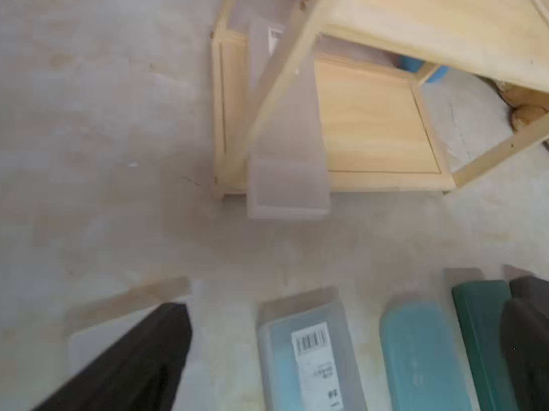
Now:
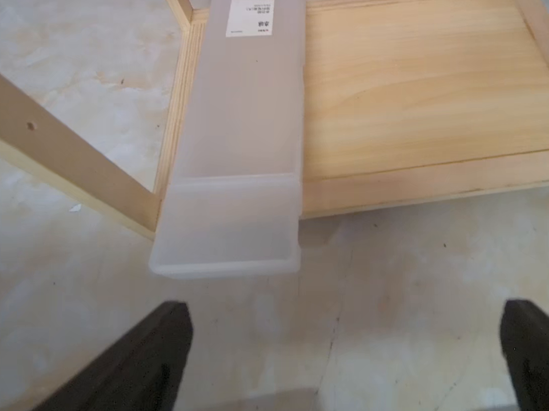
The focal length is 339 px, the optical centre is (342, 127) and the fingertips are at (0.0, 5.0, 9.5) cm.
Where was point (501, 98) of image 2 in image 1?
[404, 142]
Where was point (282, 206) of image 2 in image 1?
[319, 183]
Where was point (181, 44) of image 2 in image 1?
[211, 52]
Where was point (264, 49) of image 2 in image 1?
[301, 86]
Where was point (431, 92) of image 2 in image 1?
[373, 130]
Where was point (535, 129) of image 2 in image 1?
[418, 161]
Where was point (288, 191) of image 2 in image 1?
[321, 175]
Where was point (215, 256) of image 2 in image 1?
[289, 204]
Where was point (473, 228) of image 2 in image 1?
[388, 208]
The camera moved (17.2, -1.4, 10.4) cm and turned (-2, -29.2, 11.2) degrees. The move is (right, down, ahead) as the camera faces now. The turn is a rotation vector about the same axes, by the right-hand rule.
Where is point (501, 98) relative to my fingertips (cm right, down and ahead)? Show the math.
Same point in image 1: (404, 142)
Lens distortion: small
Corrected for the turn = (404, 142) rotated by (2, 29.2, -11.2) degrees = (622, 96)
Parallax in x = 622 - 501 = 121 px
Pixels from centre = 622 - 342 = 280 px
Depth = (focal length · move right - pixels from centre · move ahead) / parallax = (339 · 17.2 - 280 · 10.4) / 121 = (5830.8 - 2912) / 121 = 2918.8 / 121 = 24.1 cm
Right of the camera ≈ 11.3 cm
Down from the camera ≈ -1.9 cm
Offset = (right, down, depth) - fingertips = (11.3, -1.9, 24.1) - (0.0, 5.0, 9.5) = (11.3, -6.9, 14.6) cm
Would the fingertips close on that exact spot? no
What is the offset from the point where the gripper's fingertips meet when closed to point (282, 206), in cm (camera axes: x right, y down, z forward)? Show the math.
Same point in image 1: (319, 183)
Lens distortion: small
Corrected for the turn = (319, 183) rotated by (2, 29.2, -11.2) degrees = (513, 162)
Parallax in x = 513 - 282 = 231 px
Pixels from centre = 513 - 342 = 171 px
Depth = (focal length · move right - pixels from centre · move ahead) / parallax = (339 · 17.2 - 171 · 10.4) / 231 = (5830.8 - 1778.4) / 231 = 4052.4 / 231 = 17.5 cm
Right of the camera ≈ -3.1 cm
Down from the camera ≈ 3.8 cm
Offset = (right, down, depth) - fingertips = (-3.1, 3.8, 17.5) - (0.0, 5.0, 9.5) = (-3.1, -1.2, 8.0) cm
Would the fingertips close on that exact spot? no
